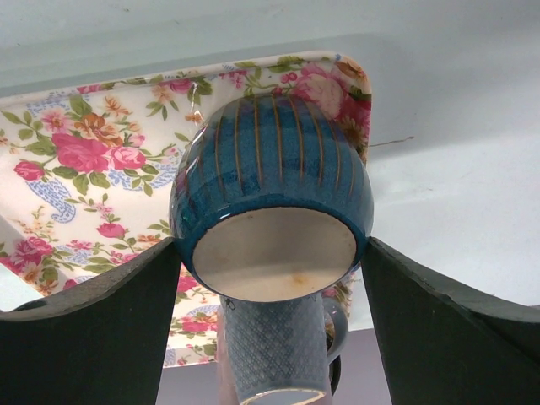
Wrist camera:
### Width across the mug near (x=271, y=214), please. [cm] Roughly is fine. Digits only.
8

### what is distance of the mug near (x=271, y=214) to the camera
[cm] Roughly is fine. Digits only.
11

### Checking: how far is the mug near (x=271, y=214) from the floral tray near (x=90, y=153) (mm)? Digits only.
105

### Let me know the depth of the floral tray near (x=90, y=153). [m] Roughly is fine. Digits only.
0.16

